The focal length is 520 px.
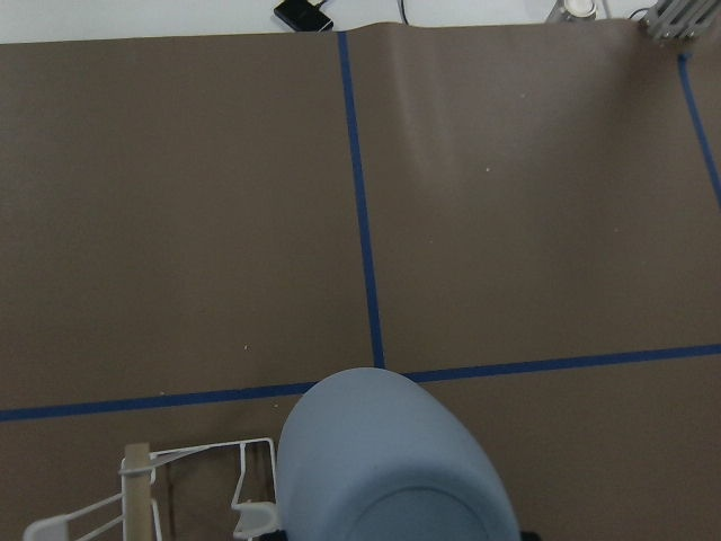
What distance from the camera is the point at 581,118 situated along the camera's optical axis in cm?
58.7

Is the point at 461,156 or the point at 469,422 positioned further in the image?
the point at 461,156

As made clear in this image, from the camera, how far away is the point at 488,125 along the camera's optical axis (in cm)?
57.8

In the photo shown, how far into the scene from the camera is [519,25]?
24.21 inches

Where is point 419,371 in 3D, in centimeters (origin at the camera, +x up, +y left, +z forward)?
(-9.5, -5.7, 50.4)

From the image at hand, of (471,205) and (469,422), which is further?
(471,205)

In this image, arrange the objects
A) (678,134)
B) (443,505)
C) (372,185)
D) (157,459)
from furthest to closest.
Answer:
(678,134) → (372,185) → (157,459) → (443,505)

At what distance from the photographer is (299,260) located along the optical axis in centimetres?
52.6

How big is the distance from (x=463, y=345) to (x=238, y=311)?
0.22 m

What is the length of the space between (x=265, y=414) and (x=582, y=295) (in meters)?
0.34

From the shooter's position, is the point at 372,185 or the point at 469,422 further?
the point at 372,185

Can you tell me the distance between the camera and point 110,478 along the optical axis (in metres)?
0.46

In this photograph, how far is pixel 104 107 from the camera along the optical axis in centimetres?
55.6

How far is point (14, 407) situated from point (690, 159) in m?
0.74

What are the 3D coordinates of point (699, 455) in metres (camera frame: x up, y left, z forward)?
(-0.175, -0.324, 0.498)

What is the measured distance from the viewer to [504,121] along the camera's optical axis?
580 mm

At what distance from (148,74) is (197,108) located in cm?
6.9

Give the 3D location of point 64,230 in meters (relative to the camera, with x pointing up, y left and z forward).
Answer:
(0.042, 0.294, 0.519)

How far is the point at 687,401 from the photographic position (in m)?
0.51

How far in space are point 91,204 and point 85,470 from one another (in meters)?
0.25

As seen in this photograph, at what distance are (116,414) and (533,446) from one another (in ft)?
1.27

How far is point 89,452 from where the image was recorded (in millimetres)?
469

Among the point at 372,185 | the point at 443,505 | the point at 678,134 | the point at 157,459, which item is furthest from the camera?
the point at 678,134
